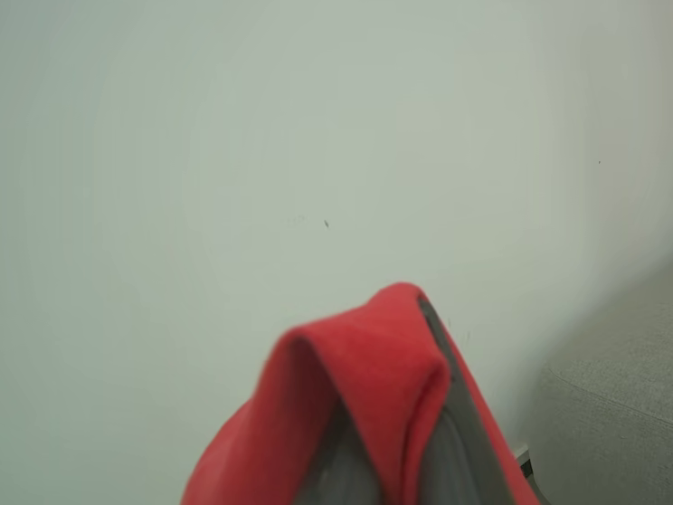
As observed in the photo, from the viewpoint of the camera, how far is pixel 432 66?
0.609 metres

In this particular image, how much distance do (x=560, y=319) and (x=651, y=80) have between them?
0.515 metres

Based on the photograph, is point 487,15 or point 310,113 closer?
point 310,113

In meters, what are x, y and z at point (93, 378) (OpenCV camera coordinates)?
(-0.251, 0.132, 0.472)

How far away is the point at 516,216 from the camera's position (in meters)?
0.709

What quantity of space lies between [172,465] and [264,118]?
41.5 centimetres

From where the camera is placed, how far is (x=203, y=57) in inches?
19.46

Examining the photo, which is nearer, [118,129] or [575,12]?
[118,129]

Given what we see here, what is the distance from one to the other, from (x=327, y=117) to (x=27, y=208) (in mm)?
325

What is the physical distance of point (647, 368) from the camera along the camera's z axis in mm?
488

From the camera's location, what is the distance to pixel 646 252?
2.874ft

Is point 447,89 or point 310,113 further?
point 447,89

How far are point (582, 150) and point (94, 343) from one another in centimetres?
80.3

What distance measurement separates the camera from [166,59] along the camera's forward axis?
0.480 meters

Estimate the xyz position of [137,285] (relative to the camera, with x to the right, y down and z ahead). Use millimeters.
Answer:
(-207, 36, 487)

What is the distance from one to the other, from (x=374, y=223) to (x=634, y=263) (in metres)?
0.653

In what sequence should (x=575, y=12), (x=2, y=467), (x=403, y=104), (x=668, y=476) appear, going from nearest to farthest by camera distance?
(x=668, y=476) → (x=2, y=467) → (x=403, y=104) → (x=575, y=12)

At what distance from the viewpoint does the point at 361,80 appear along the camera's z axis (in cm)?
57.0

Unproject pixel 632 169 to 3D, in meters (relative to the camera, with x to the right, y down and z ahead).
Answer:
(0.605, -0.174, 0.826)

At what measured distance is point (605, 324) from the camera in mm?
620

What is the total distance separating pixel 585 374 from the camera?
1.740 ft

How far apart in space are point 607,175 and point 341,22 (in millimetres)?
587

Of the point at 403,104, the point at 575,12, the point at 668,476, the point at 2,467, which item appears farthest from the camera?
the point at 575,12
